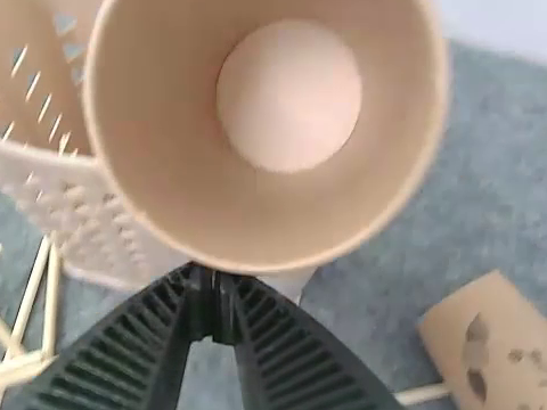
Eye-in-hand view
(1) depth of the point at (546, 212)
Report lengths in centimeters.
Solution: Its depth is about 34.2 cm.
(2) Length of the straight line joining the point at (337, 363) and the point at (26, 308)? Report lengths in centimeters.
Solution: Looks like 24.6 cm.
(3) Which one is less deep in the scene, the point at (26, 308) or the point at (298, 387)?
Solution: Pretty sure it's the point at (298, 387).
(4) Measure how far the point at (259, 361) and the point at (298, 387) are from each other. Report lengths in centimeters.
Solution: My estimate is 1.0 cm.
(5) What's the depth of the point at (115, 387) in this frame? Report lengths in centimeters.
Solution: Around 8.9 cm.
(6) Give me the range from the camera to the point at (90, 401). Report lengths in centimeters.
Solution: Approximately 8.5 cm.
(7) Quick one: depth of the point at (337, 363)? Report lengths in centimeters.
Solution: 9.6 cm or so.
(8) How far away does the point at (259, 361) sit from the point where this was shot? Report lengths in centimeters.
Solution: 9.8 cm from the camera.
